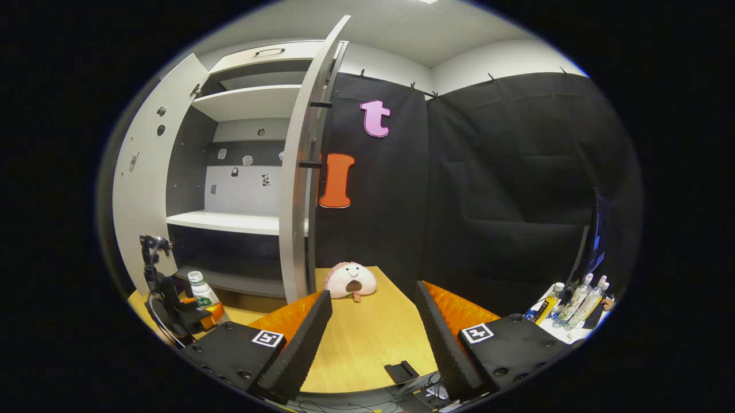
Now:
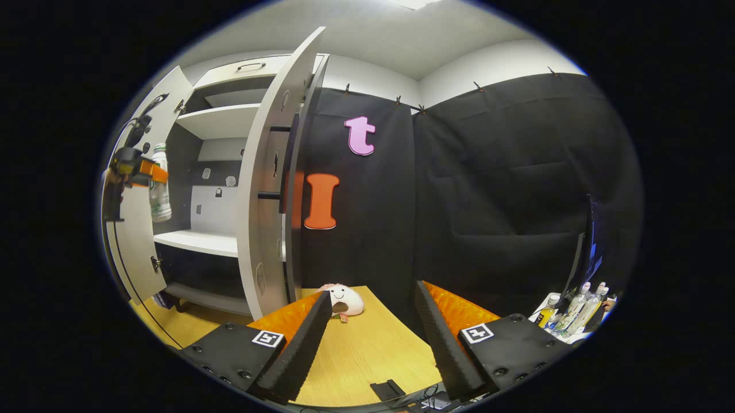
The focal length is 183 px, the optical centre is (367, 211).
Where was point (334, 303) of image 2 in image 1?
[348, 282]
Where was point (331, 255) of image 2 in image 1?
[345, 235]
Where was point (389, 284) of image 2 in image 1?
[399, 265]
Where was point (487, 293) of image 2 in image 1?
[494, 278]
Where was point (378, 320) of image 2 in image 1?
[390, 301]
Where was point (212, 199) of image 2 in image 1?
[227, 178]
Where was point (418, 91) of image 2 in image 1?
[431, 78]
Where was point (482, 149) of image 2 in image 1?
[495, 137]
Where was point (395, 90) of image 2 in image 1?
[409, 76]
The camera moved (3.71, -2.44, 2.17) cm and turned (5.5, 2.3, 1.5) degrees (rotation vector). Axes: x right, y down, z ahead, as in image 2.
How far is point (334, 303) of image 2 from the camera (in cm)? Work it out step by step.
In image 1: (348, 282)
Lens distortion: too large to triangulate
Depth ≈ 61.9 cm
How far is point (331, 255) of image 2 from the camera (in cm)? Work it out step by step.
In image 1: (345, 235)
Lens distortion: too large to triangulate
Depth ≈ 92.7 cm
